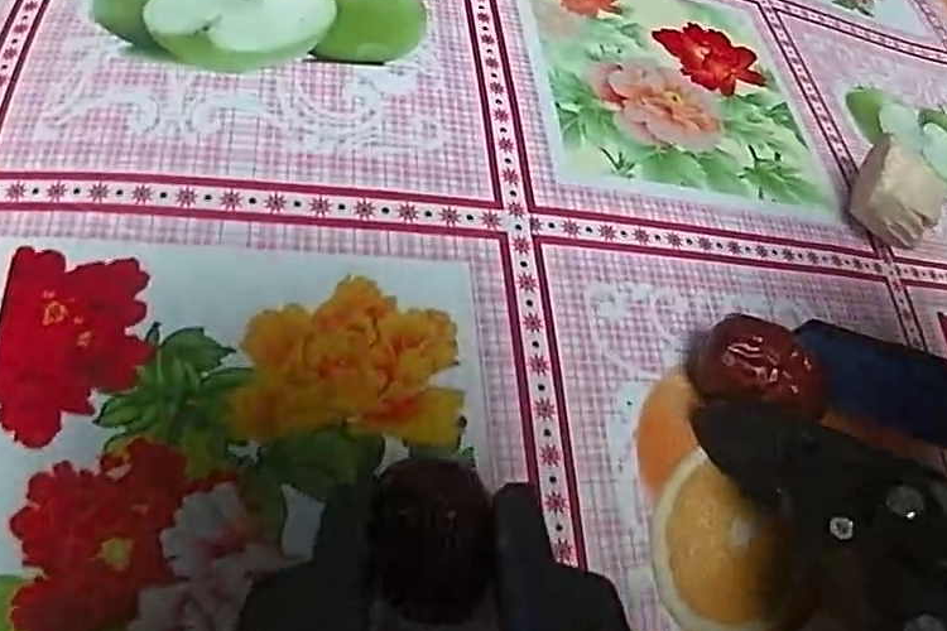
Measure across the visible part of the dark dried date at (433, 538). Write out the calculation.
Physical size ≈ 2.7 cm
Edge pixels: (433, 458), (433, 625)
Size in pixels = 625 − 458 = 167 px
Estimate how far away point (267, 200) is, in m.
0.158
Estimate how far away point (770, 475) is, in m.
0.139
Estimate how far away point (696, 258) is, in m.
0.181
